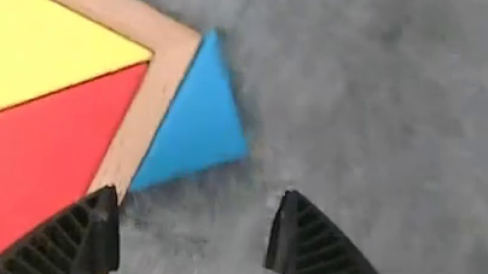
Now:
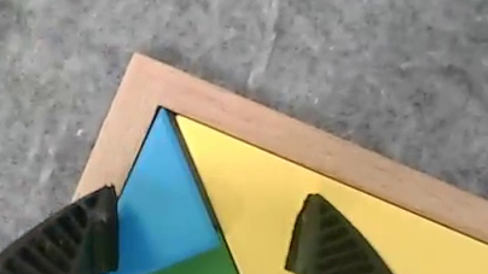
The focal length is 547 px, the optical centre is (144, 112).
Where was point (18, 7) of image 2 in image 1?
out of view
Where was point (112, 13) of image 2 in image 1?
out of view
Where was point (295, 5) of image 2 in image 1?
out of view
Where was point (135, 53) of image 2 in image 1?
out of view
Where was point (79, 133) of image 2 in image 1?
out of view
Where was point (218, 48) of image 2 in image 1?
out of view
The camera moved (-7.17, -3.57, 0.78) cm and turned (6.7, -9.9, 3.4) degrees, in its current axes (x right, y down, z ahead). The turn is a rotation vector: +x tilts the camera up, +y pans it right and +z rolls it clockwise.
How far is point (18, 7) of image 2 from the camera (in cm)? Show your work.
In image 1: out of view, so can't triangulate
Depth ≈ 14.4 cm
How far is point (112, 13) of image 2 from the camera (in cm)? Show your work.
In image 1: out of view, so can't triangulate
Depth ≈ 14.4 cm
